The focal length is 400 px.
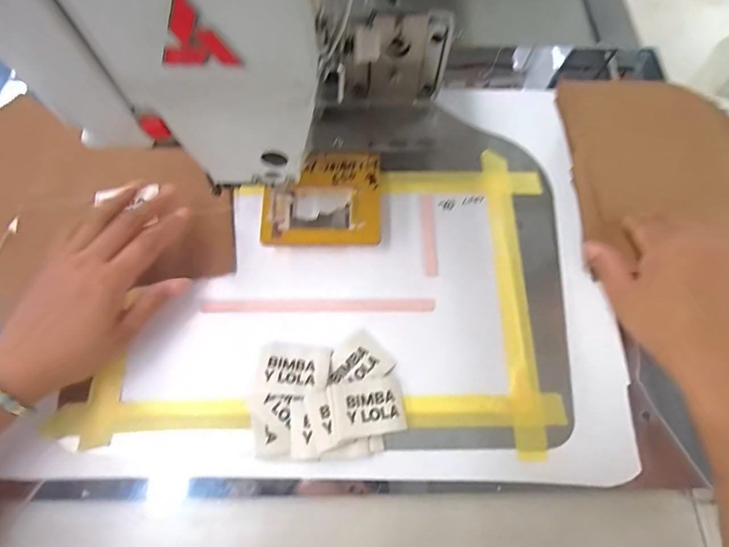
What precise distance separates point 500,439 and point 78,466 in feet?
1.047

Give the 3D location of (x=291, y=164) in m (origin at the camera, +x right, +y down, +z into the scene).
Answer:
(-0.050, -0.075, 0.274)

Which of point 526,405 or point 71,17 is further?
point 526,405

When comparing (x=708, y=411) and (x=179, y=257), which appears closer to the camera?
(x=708, y=411)

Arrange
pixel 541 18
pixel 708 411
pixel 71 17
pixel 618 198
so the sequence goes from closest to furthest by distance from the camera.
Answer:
pixel 71 17 → pixel 708 411 → pixel 618 198 → pixel 541 18

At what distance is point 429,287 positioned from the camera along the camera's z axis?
0.353 m

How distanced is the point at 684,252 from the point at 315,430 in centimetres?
29.1

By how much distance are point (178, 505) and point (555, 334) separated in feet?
1.074

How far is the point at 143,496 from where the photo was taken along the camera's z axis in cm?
30.0

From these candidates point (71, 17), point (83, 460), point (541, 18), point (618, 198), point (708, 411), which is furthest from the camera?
point (541, 18)

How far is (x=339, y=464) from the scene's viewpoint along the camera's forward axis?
298mm

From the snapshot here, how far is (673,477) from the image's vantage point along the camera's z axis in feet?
1.042

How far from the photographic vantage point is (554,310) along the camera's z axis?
345mm

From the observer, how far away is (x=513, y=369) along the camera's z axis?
0.326m

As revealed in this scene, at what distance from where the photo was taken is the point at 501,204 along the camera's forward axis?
382 mm

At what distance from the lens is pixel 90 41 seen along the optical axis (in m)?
0.190

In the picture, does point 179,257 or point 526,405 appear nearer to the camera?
point 526,405

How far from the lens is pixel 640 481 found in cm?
31.7

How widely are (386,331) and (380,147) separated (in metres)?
0.169

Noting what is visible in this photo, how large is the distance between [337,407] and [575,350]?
203mm

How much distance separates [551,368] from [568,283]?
7.8 cm

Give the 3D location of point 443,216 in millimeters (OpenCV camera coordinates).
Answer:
(75, -54, 377)

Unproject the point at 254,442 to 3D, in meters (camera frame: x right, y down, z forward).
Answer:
(-0.082, 0.126, 0.296)
